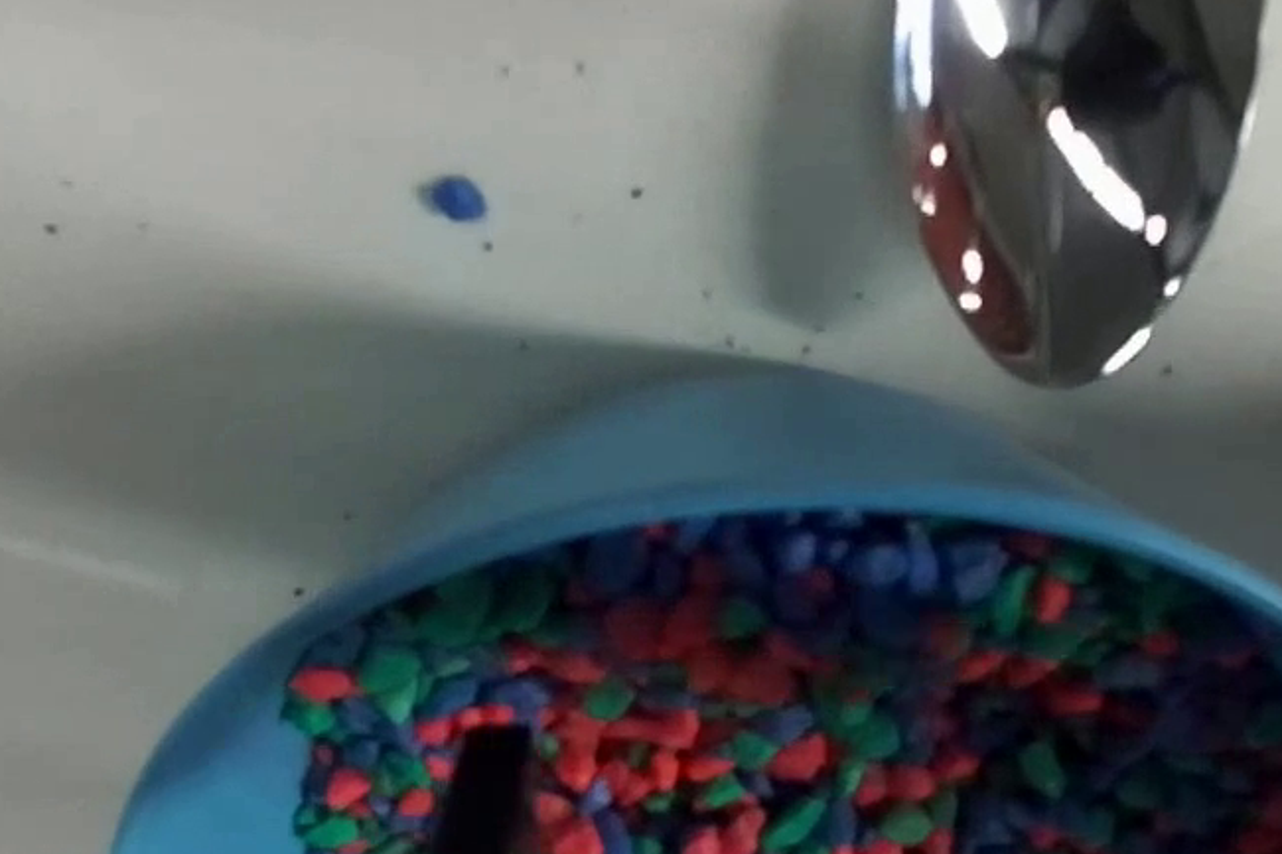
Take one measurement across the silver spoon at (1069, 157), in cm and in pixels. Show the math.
True size: about 3.7 cm
Opposite edges: (908, 157), (1235, 157)
Size in pixels = 1235 - 908 = 327 px
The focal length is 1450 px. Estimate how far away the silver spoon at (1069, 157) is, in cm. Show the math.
Distance from the camera = focal length * true size / size in pixels = 1450 * 3.7 / 327 = 16.4 cm
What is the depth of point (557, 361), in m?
0.205
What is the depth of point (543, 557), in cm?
17.6
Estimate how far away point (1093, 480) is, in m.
0.221
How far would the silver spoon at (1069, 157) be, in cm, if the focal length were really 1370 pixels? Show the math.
Distance from the camera = focal length * true size / size in pixels = 1370 * 3.7 / 327 = 15.5 cm
